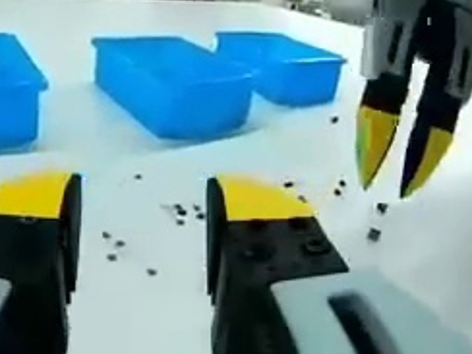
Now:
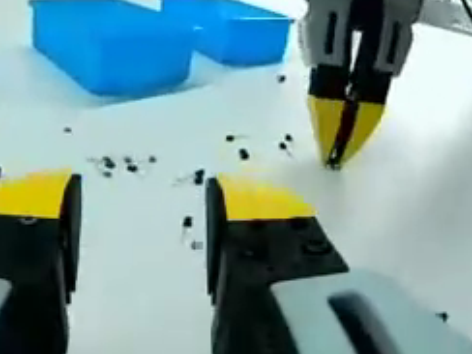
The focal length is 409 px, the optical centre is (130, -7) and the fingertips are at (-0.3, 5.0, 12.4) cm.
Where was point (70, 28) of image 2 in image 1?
[134, 69]
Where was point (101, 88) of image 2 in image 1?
[165, 130]
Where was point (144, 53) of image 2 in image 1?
[205, 95]
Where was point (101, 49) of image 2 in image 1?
[164, 91]
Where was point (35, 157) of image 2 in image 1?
[110, 204]
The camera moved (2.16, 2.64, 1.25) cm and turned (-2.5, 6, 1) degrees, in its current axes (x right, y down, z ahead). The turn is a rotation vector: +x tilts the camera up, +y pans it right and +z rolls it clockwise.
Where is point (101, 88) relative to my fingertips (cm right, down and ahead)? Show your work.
Match in image 1: (165, 130)
Lens distortion: too large to triangulate
Depth by eye ≈ 34.0 cm
Right of the camera = (x - centre x) * depth / focal length = (101 - 130) * 34.0 / 409 = -2.4 cm
Down from the camera = (y - centre y) * depth / focal length = (88 - (-7)) * 34.0 / 409 = 7.9 cm
From the fingertips = (right, down, depth) - fingertips = (-2.4, 7.9, 34.0) - (-0.3, 5.0, 12.4) = (-2.1, 2.9, 21.6) cm
Between the fingers? no
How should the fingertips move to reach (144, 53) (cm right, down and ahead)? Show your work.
Match in image 1: (205, 95)
Lens distortion: too large to triangulate
Depth by eye ≈ 35.5 cm
Right of the camera = (x - centre x) * depth / focal length = (144 - 130) * 35.5 / 409 = 1.2 cm
Down from the camera = (y - centre y) * depth / focal length = (53 - (-7)) * 35.5 / 409 = 5.2 cm
From the fingertips = (right, down, depth) - fingertips = (1.2, 5.2, 35.5) - (-0.3, 5.0, 12.4) = (1.5, 0.2, 23.1) cm
Between the fingers? no
